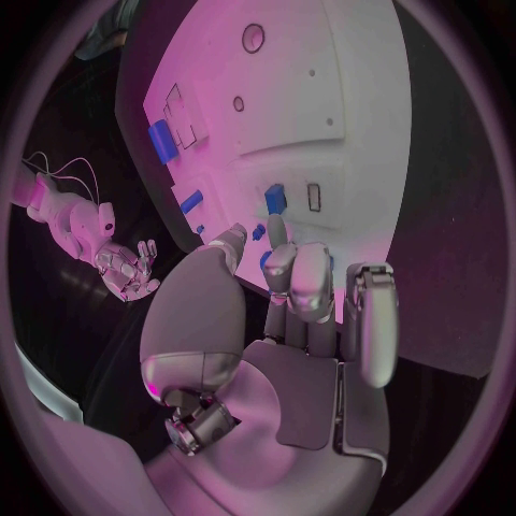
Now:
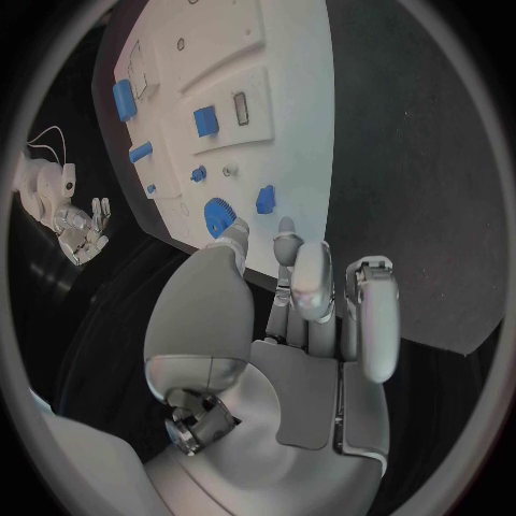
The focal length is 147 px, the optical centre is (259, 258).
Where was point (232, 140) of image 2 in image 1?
[301, 219]
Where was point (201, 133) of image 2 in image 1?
[271, 211]
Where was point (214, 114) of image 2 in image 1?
[283, 193]
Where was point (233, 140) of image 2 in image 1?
[302, 220]
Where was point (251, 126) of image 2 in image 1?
[322, 214]
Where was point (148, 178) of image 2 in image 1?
[197, 221]
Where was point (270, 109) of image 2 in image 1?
[342, 203]
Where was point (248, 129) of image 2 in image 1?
[319, 216]
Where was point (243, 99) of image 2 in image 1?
[317, 190]
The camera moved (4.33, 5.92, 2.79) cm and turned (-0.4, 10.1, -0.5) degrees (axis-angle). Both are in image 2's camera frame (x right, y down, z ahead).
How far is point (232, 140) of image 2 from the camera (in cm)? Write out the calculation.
Match in image 1: (301, 219)
Lens distortion: too large to triangulate
Depth ≈ 12.4 cm
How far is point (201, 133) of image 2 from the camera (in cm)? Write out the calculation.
Match in image 1: (271, 211)
Lens distortion: too large to triangulate
Depth ≈ 11.4 cm
